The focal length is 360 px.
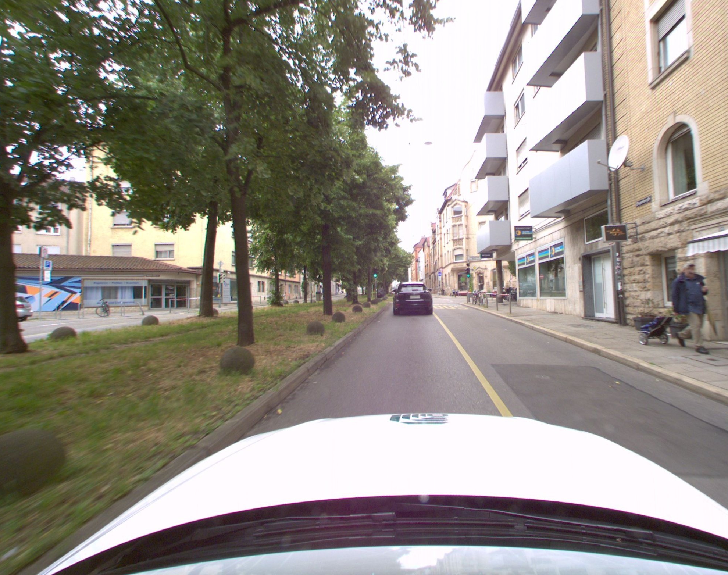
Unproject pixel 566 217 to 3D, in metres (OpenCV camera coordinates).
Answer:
(8.52, -2.90, 13.78)

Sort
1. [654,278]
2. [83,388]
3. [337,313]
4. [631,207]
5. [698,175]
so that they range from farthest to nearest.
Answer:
[337,313] → [631,207] → [654,278] → [698,175] → [83,388]

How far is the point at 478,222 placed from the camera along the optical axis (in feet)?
162

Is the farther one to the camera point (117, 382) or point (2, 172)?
point (2, 172)

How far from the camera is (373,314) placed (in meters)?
16.7

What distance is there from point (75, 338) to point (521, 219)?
65.0 feet

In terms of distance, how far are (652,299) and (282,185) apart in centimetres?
987

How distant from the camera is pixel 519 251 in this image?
66.4 feet

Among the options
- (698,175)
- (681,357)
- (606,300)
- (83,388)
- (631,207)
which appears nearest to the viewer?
(83,388)

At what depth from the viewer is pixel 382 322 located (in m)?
14.4

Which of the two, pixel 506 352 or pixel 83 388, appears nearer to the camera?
pixel 83 388

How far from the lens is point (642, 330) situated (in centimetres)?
723

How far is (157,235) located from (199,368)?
3240 cm

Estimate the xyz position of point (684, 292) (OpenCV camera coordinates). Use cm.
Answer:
(642, 11, 629)

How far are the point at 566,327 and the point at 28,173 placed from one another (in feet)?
43.9

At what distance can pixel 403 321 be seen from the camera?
14.7 meters

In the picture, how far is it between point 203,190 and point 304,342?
367cm

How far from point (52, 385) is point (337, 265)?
1290 centimetres

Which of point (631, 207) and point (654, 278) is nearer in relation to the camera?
point (654, 278)

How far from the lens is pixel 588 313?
12388 millimetres

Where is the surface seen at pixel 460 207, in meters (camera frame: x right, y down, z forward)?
(15.67, -12.67, 55.11)

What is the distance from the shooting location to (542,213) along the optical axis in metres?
13.7

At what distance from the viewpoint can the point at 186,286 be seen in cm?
3348
